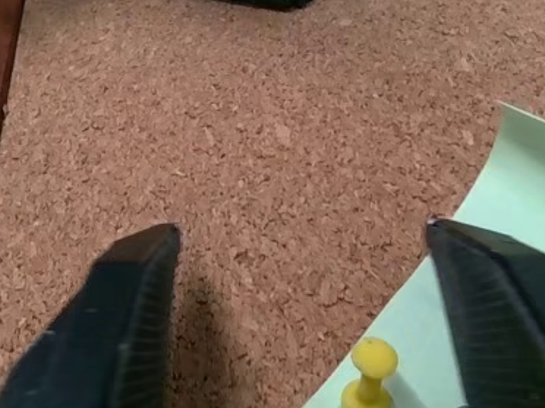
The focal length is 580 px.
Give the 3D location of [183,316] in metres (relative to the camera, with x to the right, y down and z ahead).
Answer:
(-0.016, 0.021, 0.105)

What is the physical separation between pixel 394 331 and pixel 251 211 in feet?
0.124

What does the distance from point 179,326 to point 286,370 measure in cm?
2.1

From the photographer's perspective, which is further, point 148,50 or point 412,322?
point 148,50

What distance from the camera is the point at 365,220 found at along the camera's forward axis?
11.5cm

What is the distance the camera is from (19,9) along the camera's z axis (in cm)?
18.2

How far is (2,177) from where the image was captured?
0.133 m

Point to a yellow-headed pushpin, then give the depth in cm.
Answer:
[368,383], 8.5 cm

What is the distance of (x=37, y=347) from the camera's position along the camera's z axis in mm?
74

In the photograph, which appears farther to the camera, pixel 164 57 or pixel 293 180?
pixel 164 57

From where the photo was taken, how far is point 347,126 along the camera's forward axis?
0.132 metres

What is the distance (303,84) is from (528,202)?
0.059m

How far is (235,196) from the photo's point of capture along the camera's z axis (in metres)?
0.122

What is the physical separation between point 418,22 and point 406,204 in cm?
6.3

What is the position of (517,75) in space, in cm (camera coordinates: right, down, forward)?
(5.8, -3.0, 13.7)

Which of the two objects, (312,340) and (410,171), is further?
(410,171)

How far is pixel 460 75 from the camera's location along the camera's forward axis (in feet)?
0.456

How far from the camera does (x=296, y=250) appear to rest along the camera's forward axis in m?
0.112
